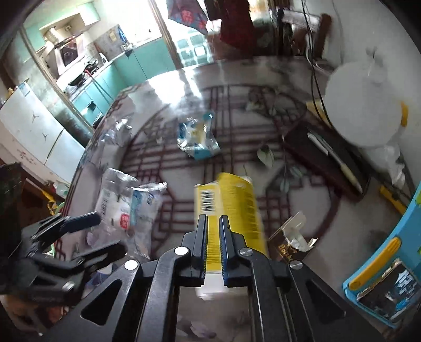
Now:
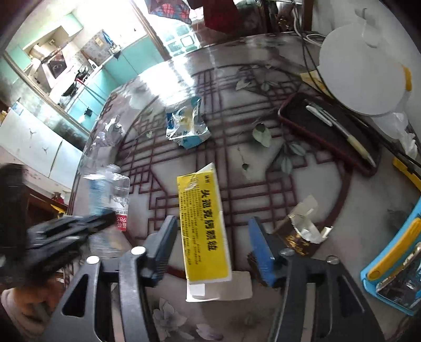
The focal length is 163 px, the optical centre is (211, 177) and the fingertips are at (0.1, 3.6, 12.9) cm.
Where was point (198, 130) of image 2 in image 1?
[209, 145]
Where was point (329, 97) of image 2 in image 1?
[328, 127]
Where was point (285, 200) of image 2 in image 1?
[281, 215]
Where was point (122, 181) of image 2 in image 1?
[131, 182]
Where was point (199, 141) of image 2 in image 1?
[209, 155]
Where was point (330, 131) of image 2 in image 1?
[326, 159]
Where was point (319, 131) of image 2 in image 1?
[316, 158]
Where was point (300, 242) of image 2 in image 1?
[290, 250]
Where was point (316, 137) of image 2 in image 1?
[312, 163]
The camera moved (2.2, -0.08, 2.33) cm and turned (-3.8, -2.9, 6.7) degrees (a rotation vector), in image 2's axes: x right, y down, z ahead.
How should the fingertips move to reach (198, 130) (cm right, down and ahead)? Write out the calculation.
In image 1: (209, 145)
Lens distortion: small
Without the rotation = (209, 145) rotated by (3.8, 2.9, -6.7) degrees = (213, 134)
Disparity in x = 213 - 198 = 15 px
Pixels from centre = 213 - 211 = 2 px
Depth = (focal length · move right - pixels from centre · move ahead) / disparity = (163 · 2.2 - 2 · 2.33) / 15 = (358.6 - 4.66) / 15 = 353.94 / 15 = 23.6 cm
Right of the camera ≈ -1.9 cm
Down from the camera ≈ -7.0 cm
Offset = (right, down, depth) - fingertips = (-1.9, -7.0, 23.6) - (0.1, 3.6, 12.9) = (-2.0, -10.6, 10.7) cm
Between the fingers? no
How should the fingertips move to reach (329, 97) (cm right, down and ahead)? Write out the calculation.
In image 1: (328, 127)
Lens distortion: too large to triangulate
Depth by eye ≈ 19.0 cm
Right of the camera ≈ 19.5 cm
Down from the camera ≈ -13.2 cm
Offset = (right, down, depth) - fingertips = (19.5, -13.2, 19.0) - (0.1, 3.6, 12.9) = (19.4, -16.8, 6.1) cm
Between the fingers? no
